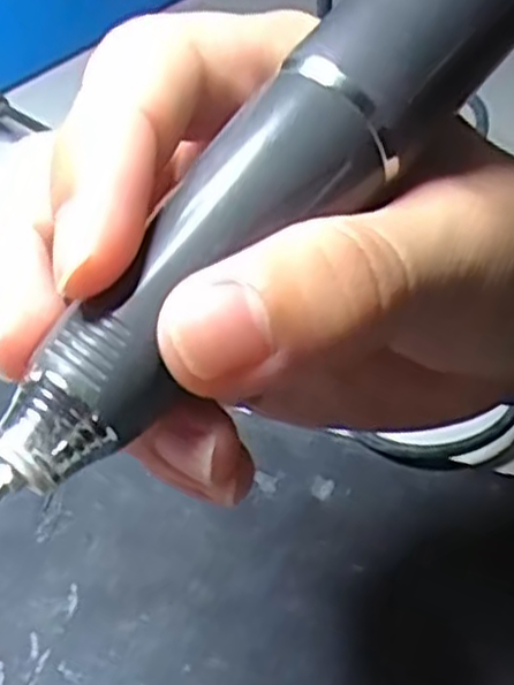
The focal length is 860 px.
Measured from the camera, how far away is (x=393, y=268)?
0.12m

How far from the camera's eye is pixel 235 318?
0.12m

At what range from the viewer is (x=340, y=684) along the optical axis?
0.736ft

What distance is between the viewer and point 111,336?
0.393ft

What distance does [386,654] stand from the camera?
0.757ft

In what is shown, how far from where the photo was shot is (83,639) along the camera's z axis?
238 millimetres

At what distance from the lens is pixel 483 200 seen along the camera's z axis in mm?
147

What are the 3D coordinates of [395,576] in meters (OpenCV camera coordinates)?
(0.041, 0.070, 0.249)

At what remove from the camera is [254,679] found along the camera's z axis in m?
0.23

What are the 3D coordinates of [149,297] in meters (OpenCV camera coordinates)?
(-0.015, -0.006, 0.122)

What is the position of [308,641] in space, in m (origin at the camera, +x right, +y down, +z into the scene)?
(0.015, 0.085, 0.234)

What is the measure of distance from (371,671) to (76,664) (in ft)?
0.27

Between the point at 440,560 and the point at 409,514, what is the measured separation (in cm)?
1.8

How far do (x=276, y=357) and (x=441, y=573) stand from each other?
0.511 feet

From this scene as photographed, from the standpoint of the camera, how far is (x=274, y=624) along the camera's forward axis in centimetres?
23.9
